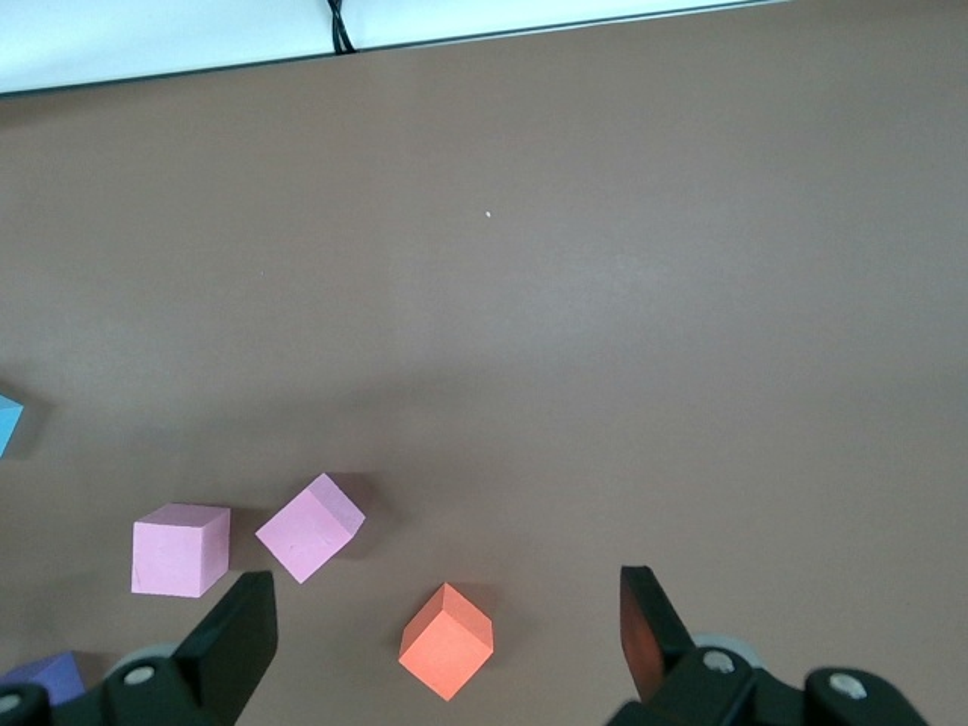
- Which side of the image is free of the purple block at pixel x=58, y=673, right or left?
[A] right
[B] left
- [A] right
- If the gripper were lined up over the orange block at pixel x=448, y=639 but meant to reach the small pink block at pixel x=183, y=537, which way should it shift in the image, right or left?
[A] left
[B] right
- [A] left
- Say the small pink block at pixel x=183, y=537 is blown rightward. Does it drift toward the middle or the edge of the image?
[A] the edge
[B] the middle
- [B] the middle
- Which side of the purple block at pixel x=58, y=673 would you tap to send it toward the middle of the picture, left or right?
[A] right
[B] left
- [B] left
